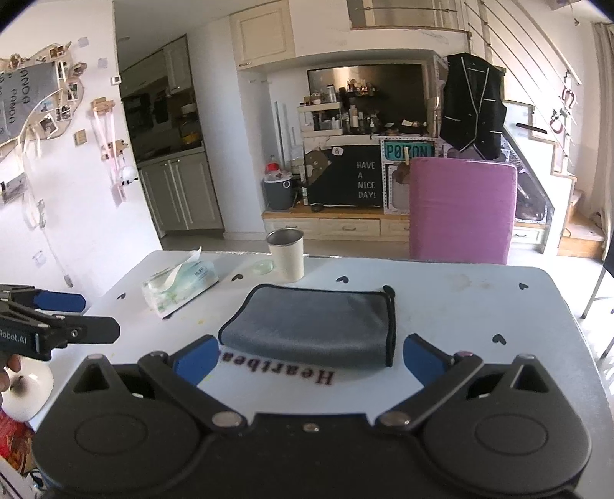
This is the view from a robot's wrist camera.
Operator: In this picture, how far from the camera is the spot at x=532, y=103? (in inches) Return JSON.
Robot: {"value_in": 50.8}
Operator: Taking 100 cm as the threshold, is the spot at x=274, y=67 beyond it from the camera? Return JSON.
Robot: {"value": true}
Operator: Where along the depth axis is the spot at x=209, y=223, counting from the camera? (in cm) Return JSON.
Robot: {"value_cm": 264.7}
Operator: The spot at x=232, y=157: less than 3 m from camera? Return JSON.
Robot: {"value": true}
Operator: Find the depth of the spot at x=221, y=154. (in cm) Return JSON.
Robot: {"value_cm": 219.2}
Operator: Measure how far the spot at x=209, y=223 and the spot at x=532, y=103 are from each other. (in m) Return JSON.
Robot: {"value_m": 2.962}
